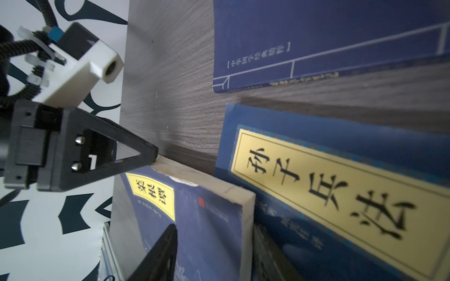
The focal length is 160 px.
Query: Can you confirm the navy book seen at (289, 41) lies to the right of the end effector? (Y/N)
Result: Y.
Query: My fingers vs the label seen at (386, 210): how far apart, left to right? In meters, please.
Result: Right 0.063 meters.
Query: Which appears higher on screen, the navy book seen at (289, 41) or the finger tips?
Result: The navy book seen at (289, 41).
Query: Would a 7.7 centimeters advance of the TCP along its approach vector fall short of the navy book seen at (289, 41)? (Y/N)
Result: N.
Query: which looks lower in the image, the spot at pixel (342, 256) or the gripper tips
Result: The spot at pixel (342, 256).
